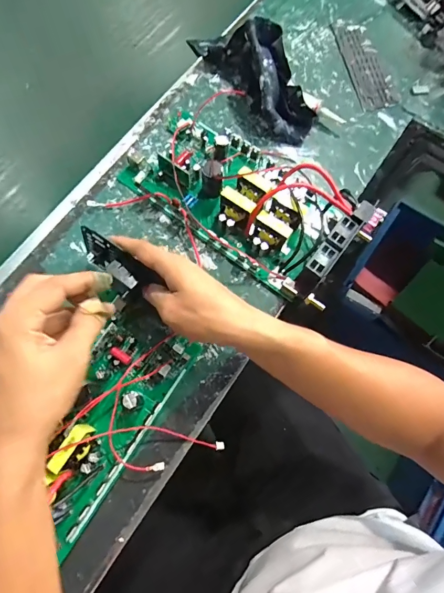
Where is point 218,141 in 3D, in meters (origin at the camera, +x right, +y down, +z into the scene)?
(-0.004, -0.182, 0.415)

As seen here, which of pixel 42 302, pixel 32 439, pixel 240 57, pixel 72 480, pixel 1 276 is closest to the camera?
pixel 32 439

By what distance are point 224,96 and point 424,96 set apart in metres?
0.270

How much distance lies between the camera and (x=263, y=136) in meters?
0.460

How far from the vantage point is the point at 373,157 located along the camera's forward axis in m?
0.456

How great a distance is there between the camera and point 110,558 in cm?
33.0

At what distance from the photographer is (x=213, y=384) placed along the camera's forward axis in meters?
0.376

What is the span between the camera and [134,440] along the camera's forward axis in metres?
0.341

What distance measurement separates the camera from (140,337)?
0.384m

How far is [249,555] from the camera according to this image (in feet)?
1.495

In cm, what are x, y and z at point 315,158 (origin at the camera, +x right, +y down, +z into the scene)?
(12.0, -17.7, 45.4)

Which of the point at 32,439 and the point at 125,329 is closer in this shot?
the point at 32,439

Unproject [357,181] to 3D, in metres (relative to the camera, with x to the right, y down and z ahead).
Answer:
(0.170, -0.145, 0.445)

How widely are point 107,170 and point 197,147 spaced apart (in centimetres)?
11.6

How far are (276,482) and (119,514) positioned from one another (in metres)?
0.270

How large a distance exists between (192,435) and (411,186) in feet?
3.895

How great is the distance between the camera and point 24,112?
675mm

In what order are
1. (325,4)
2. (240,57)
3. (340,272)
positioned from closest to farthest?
(240,57) → (325,4) → (340,272)

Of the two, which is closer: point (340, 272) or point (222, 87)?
point (222, 87)

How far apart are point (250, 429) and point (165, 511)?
0.174m

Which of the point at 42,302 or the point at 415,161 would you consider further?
the point at 415,161

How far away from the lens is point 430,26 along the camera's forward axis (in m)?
0.508

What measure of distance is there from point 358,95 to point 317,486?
1.816ft
